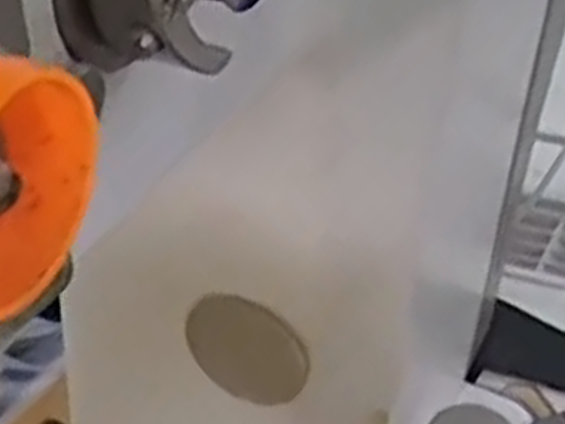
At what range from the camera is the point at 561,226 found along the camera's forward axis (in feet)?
2.209

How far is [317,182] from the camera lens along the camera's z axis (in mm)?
347

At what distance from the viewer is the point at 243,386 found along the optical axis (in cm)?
41.1

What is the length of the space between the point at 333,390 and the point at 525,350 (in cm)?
22.2

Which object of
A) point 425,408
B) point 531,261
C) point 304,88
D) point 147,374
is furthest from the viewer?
point 531,261

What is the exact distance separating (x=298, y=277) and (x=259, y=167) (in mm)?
41

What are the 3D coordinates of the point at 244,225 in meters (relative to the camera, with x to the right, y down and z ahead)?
(-0.012, 0.004, 0.370)

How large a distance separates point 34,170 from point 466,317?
1.538ft

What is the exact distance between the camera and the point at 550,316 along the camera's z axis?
62.2 centimetres

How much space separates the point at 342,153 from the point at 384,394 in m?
0.112

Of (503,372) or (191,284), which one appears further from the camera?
(503,372)

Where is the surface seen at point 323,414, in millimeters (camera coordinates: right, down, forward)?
(15, 72, 411)

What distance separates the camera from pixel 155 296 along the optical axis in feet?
1.344

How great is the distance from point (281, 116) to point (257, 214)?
4.0 centimetres

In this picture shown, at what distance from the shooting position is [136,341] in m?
0.429

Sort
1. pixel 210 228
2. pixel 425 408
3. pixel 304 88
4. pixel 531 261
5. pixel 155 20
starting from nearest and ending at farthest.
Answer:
1. pixel 155 20
2. pixel 304 88
3. pixel 210 228
4. pixel 425 408
5. pixel 531 261

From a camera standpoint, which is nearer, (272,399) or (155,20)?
(155,20)

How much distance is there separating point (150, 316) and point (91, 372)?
5.3 cm

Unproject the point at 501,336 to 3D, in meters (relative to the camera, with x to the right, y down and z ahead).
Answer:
(0.114, 0.065, 0.604)

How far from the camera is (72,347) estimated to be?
0.454 m

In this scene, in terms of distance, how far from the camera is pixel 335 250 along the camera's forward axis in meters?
0.361

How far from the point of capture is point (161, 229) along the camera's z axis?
0.390 m
